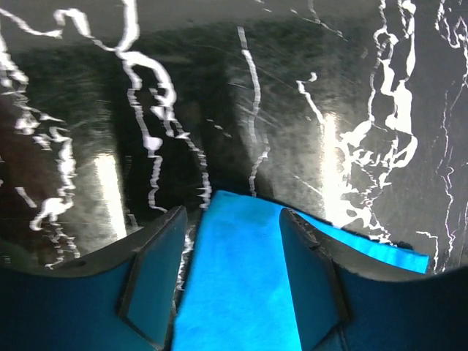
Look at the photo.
Q1. Quick one: lateral offset from the jaws to the blue cloth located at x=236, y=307? Use cm.
A1. right 0.3cm

